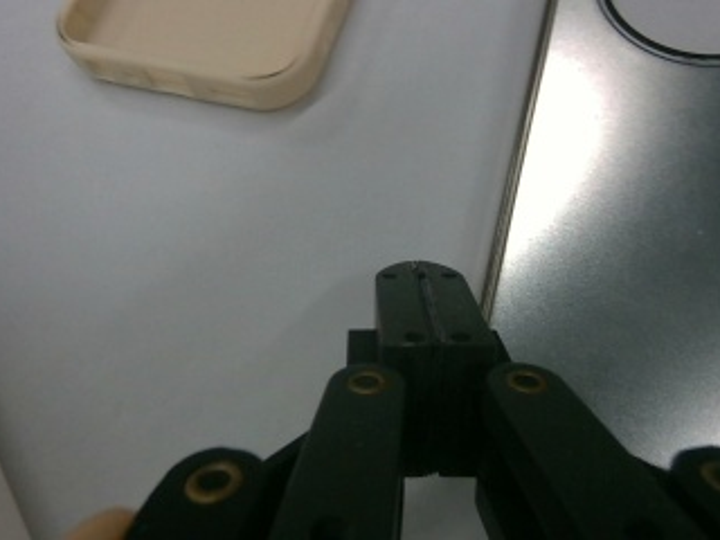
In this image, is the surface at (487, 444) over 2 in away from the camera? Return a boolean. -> True
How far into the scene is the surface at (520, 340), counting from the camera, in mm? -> Maybe 110 mm.
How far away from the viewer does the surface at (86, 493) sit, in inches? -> Close to 4.4 in.
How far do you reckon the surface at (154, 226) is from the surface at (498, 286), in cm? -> That's roughly 9.1 cm.
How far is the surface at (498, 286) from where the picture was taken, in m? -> Its depth is about 0.115 m.
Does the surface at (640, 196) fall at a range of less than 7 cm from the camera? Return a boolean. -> False
